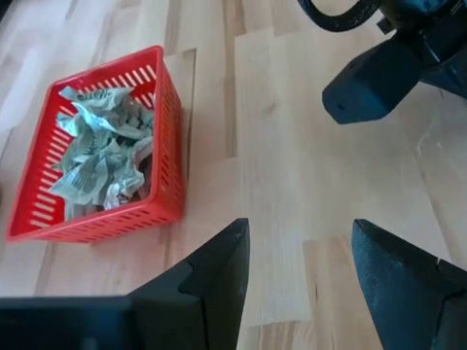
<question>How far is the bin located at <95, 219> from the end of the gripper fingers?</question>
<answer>14.6 centimeters</answer>
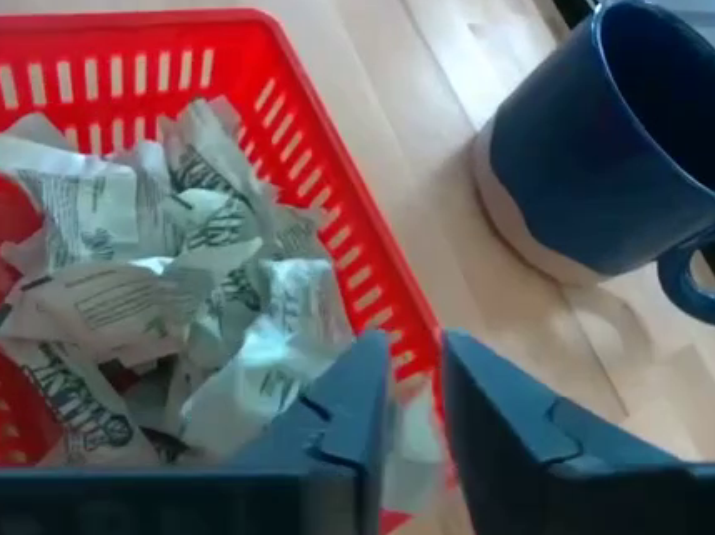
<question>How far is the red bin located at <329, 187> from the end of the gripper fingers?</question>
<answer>7.7 centimeters</answer>
